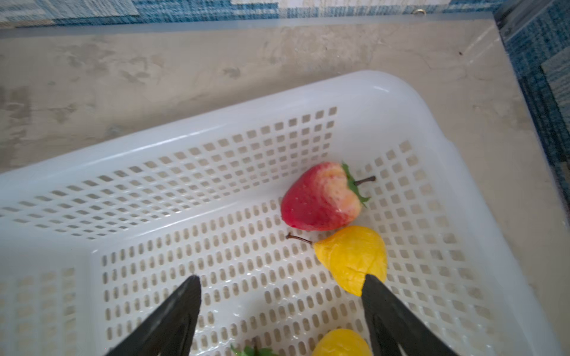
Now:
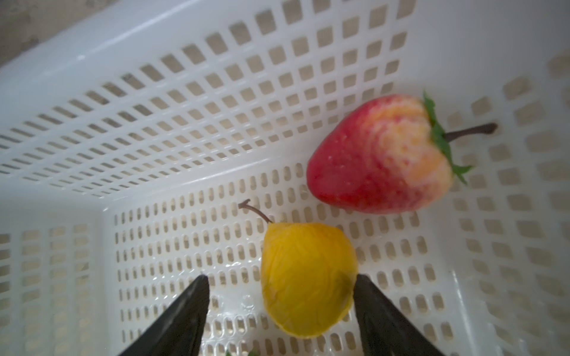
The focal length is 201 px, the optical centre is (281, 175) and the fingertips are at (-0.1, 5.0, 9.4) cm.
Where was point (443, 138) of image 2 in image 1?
[354, 184]
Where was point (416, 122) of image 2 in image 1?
[340, 178]
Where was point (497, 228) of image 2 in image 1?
[383, 230]
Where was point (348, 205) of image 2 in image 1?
[309, 226]
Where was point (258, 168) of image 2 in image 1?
[242, 205]
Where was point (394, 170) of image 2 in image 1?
[333, 204]
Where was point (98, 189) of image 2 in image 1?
[96, 232]
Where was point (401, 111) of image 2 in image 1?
[333, 172]
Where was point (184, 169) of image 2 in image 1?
[173, 212]
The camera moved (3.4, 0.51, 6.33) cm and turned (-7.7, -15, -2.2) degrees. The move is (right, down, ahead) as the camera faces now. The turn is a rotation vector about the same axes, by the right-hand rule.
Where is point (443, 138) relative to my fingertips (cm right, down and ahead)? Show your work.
In image 1: (354, 184)
Lens distortion: small, but non-square pixels can throw off triangulation
Depth by eye ≈ 9.2 cm
Right of the camera = (x - centre x) × depth / focal length = (443 - 281) × 9.2 / 201 = 7.4 cm
Down from the camera = (y - centre y) × depth / focal length = (138 - 175) × 9.2 / 201 = -1.7 cm
Offset = (right, down, depth) - fingertips = (7.4, -1.7, 9.2) - (-0.1, 5.0, 9.4) = (7.5, -6.7, -0.2) cm
Would closing now pinch that exact spot? no
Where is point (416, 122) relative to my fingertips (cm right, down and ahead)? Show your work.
In image 1: (340, 178)
Lens distortion: small, but non-square pixels can throw off triangulation
Depth by eye ≈ 8.8 cm
Right of the camera = (x - centre x) × depth / focal length = (416 - 281) × 8.8 / 201 = 5.9 cm
Down from the camera = (y - centre y) × depth / focal length = (122 - 175) × 8.8 / 201 = -2.3 cm
Offset = (right, down, depth) - fingertips = (5.9, -2.3, 8.8) - (-0.1, 5.0, 9.4) = (6.0, -7.3, -0.6) cm
Would closing now pinch that exact spot? no
